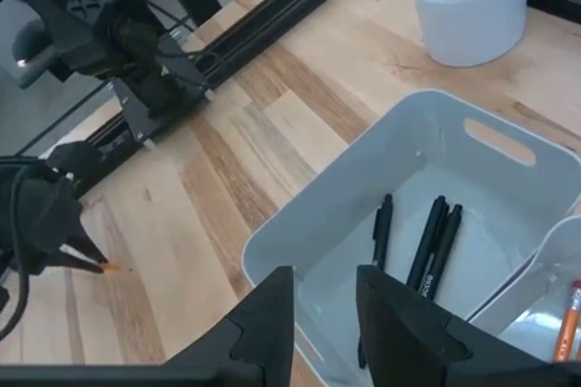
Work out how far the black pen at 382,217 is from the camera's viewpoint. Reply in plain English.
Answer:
Somewhere near 34.2 centimetres.
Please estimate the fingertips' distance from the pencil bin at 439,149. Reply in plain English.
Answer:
Approximately 26.5 centimetres.
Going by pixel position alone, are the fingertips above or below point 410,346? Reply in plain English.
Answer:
In the camera image, the fingertips are above point 410,346.
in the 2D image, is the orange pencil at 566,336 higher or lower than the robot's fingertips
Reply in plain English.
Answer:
The orange pencil at 566,336 is lower in the 2D image.
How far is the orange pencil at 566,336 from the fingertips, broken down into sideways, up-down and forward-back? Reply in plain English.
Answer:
The orange pencil at 566,336 is 16.2 centimetres to the right, 10.4 centimetres down and 10.9 centimetres forward.
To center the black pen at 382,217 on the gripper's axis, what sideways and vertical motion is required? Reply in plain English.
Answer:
The sideways and vertical offset from the gripper's axis to the black pen at 382,217 is 7.1 centimetres to the right and 7.1 centimetres down.
